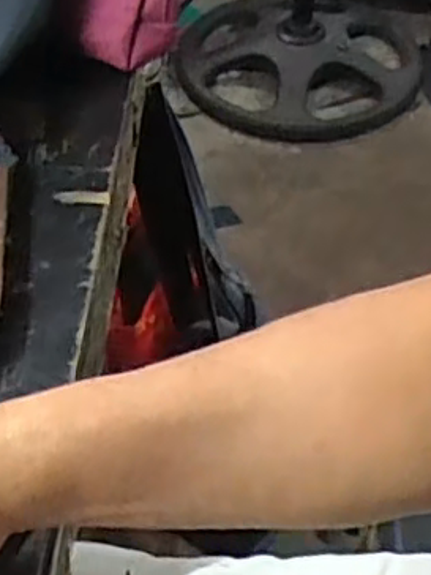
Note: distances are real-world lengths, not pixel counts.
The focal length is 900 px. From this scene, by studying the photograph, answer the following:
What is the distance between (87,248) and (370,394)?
0.194 m

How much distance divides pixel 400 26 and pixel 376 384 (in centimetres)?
159.5

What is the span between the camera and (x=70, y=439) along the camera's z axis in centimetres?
29.6

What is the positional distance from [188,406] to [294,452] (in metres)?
0.040

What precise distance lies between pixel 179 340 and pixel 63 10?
0.392m

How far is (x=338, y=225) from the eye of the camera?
1.494m

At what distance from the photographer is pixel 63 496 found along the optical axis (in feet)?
0.980

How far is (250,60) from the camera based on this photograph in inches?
67.43

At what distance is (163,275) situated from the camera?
2.876 feet

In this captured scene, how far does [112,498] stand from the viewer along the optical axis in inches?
12.29

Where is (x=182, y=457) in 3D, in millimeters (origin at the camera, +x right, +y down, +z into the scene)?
(-12, 58, 315)

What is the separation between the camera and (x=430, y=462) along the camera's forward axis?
1.076 ft

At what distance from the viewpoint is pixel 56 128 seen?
20.98 inches

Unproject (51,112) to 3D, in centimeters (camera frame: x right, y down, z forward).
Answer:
(-10.0, -10.6, 53.6)

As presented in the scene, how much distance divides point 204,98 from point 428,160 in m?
0.430

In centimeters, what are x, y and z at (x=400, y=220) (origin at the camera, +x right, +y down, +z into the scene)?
(30.0, -11.2, 150.4)

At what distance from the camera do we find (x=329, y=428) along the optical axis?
32.4 centimetres

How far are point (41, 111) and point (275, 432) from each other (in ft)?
0.954
